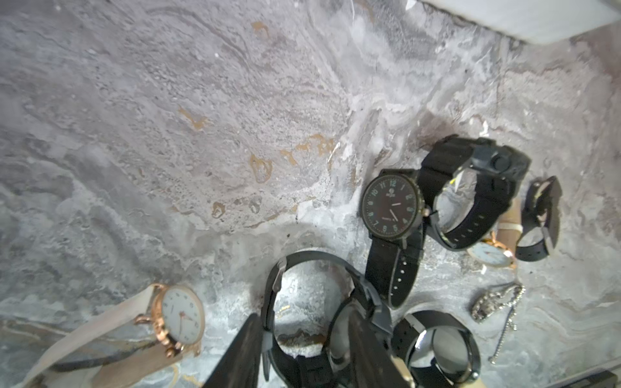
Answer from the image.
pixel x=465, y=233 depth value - 0.18 m
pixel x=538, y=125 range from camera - 0.22 m
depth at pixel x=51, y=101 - 0.10 m
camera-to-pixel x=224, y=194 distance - 0.12 m
